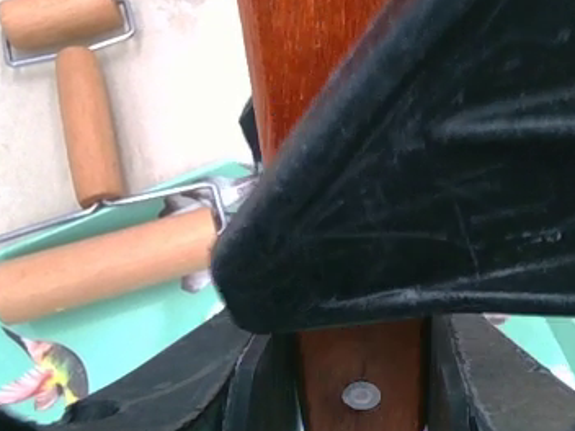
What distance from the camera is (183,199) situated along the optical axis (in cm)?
38.7

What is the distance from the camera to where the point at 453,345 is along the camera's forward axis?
0.315ft

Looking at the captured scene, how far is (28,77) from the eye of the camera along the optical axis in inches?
16.59

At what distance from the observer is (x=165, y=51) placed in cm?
42.1

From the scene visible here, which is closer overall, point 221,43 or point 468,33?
point 468,33

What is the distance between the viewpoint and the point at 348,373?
11.8 centimetres

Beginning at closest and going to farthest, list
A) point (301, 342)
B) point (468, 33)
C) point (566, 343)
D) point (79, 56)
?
point (468, 33)
point (301, 342)
point (566, 343)
point (79, 56)

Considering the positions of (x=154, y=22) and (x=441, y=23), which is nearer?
(x=441, y=23)

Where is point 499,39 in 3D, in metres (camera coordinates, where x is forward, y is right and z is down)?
(0.065, 0.021, -0.017)

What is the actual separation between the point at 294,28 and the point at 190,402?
0.04m

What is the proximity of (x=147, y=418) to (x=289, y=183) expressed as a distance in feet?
0.09

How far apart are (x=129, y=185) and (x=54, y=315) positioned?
0.249 feet

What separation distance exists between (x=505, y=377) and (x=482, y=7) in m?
0.05

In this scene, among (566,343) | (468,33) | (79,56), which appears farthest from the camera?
(79,56)

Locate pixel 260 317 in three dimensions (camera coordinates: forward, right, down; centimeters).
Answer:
(8.6, -0.3, 1.2)

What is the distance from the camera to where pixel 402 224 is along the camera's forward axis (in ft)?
0.25

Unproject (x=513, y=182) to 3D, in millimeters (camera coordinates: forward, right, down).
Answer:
(72, 24, -4)

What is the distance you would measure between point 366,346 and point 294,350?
12mm

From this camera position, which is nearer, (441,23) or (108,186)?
(441,23)

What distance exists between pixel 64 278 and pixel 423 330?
0.891ft

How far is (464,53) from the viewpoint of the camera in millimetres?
67

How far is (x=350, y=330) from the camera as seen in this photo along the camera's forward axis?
11.3cm

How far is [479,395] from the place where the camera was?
0.260ft
